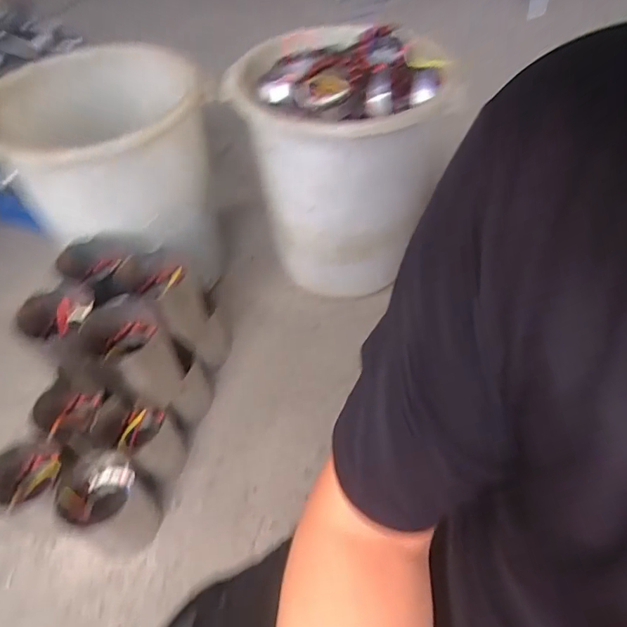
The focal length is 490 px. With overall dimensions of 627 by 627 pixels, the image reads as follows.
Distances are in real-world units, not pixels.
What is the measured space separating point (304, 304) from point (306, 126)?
45.8 centimetres

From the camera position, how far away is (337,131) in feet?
2.588

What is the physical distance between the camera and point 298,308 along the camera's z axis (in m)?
1.142

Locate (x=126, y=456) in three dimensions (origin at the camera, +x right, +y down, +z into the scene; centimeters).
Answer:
(-31.5, 24.1, 83.0)

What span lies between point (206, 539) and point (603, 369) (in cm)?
81.9

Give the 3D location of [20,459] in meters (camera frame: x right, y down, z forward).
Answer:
(-0.472, 0.235, 0.792)

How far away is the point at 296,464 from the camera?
944mm

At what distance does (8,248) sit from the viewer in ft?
4.518

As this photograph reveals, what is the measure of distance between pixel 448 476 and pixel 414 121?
0.688m

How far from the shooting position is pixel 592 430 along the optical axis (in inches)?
7.63

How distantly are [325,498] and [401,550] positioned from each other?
0.197ft

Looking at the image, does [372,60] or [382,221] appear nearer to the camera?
[372,60]

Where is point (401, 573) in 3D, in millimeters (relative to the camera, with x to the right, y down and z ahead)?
(57, 169, 321)

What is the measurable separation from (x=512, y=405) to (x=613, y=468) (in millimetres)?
43

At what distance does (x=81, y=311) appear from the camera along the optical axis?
0.861 metres

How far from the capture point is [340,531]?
0.324 meters

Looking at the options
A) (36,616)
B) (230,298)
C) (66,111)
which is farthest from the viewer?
(230,298)

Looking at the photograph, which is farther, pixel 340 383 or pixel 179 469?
pixel 340 383

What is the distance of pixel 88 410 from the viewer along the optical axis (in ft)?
3.007

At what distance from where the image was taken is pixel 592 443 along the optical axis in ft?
0.641

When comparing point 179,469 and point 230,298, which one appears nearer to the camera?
point 179,469

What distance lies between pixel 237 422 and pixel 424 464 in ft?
2.454

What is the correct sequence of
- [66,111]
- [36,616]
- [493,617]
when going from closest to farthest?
[493,617] < [36,616] < [66,111]
